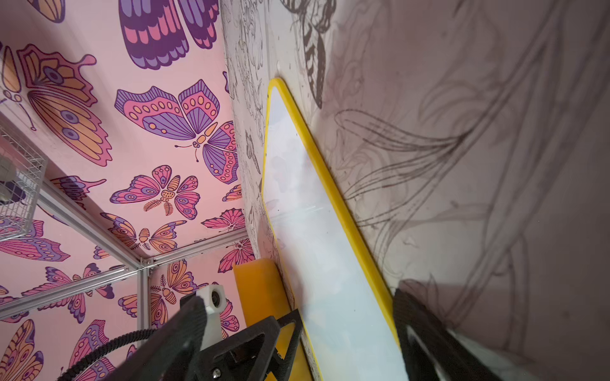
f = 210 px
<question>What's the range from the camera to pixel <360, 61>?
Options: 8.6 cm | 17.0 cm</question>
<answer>8.6 cm</answer>
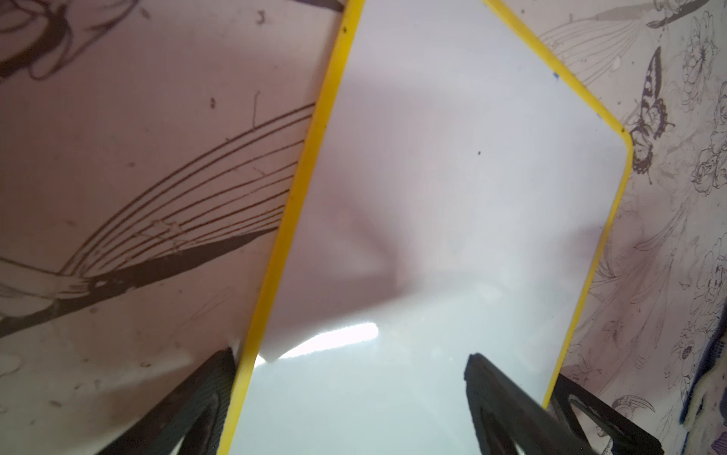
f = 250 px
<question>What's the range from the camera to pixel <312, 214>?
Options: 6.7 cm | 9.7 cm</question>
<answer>9.7 cm</answer>
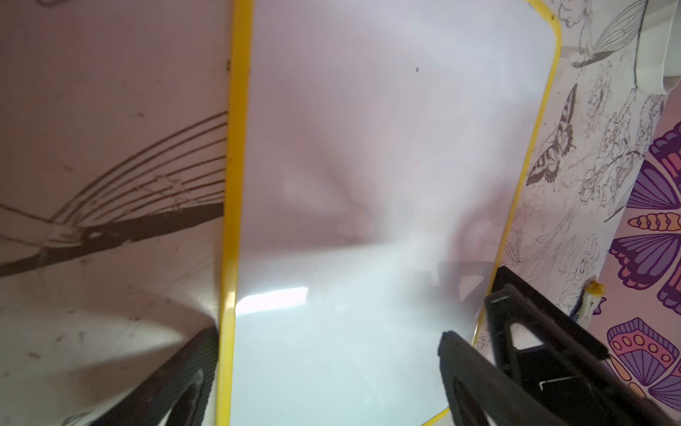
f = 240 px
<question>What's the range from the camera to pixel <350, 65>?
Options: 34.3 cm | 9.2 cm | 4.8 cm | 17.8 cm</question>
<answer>9.2 cm</answer>
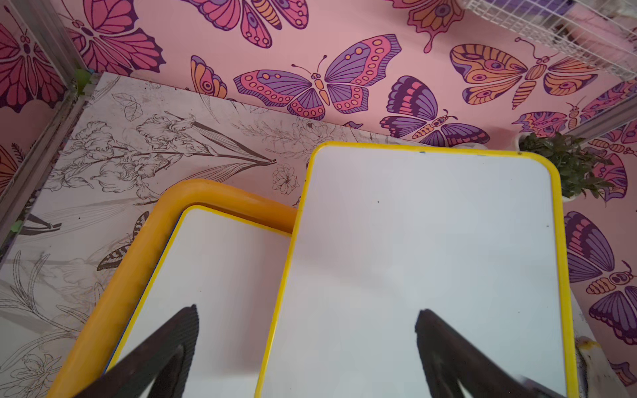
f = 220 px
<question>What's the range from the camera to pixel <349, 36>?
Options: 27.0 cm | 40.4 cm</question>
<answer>40.4 cm</answer>
